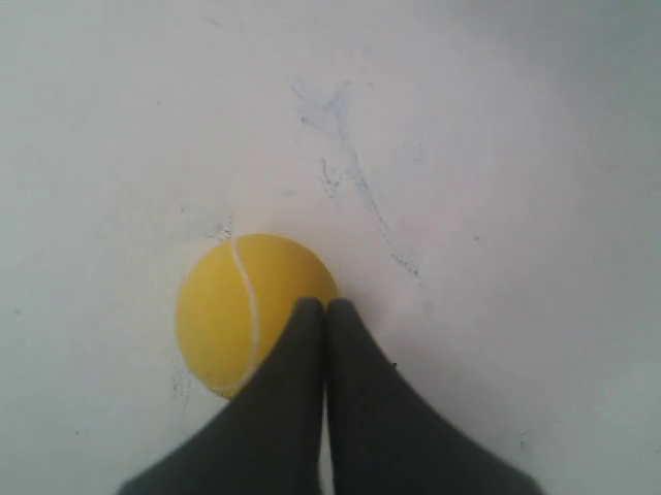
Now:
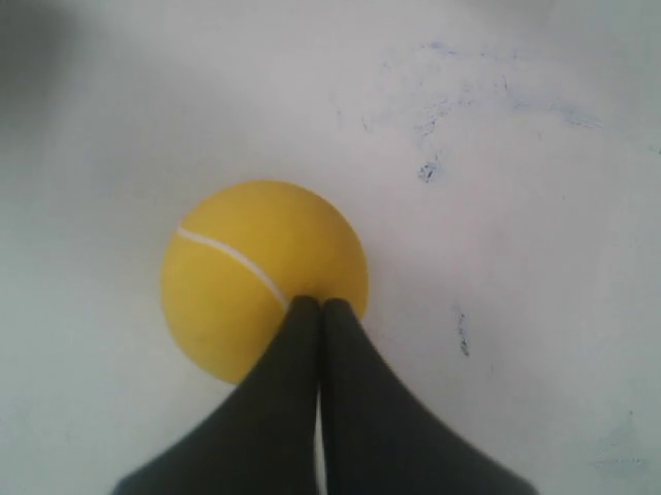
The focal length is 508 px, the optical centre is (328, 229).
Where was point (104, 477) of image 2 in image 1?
[483, 211]
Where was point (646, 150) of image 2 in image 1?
out of view
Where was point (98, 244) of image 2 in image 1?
[500, 50]
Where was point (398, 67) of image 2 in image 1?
out of view
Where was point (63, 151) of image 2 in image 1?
out of view
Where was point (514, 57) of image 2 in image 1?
out of view
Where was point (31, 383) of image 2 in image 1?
[447, 136]
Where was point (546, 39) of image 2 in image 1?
out of view
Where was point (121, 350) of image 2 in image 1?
[504, 128]
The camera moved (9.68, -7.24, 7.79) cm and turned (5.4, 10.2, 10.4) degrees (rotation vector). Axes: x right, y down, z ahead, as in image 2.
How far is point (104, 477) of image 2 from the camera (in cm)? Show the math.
Match in image 1: (483, 211)
Lens distortion: small
Without the rotation = (483, 211) rotated by (-5.4, -10.2, -10.4) degrees = (387, 240)
Disparity in x = 387 - 104 = 283 px
Pixels from centre = 387 - 328 = 59 px
Depth = (focal length * move right - pixels from centre * move ahead) / disparity = (508 * 9.68 - 59 * 7.79) / 283 = (4917.44 - 459.61) / 283 = 4457.83 / 283 = 15.8 cm
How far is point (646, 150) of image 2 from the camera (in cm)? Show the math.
Match in image 1: out of view, so can't triangulate
Depth: about 23.3 cm
